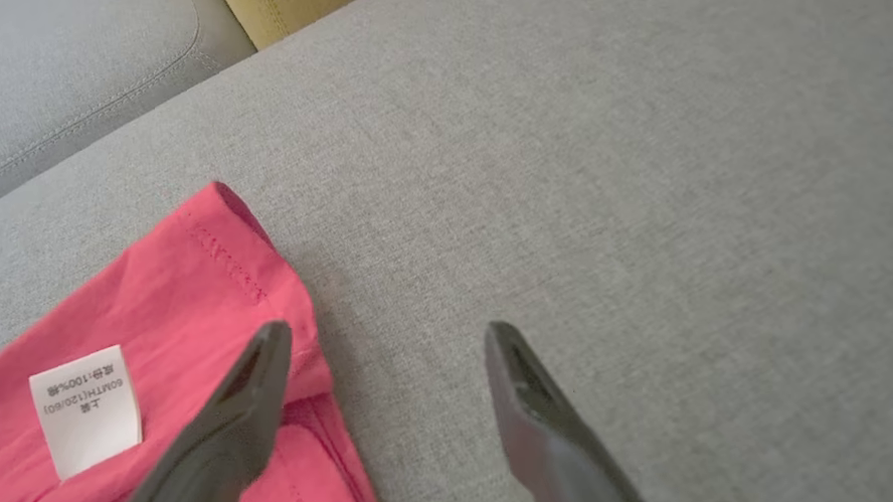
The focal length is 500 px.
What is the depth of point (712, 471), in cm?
11.7
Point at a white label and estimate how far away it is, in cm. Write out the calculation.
Location: (86, 408)
Opposite edges: (71, 361), (105, 459)
Size in the image = √((105 − 71)² + (459 − 361)²) = 104 px
Actual size ≈ 3.1 cm
Depth = focal length × actual size / size in the image = 500 × 3.1 / 104 = 14.9 cm
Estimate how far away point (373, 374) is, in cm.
15.4
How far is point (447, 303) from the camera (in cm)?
16.0
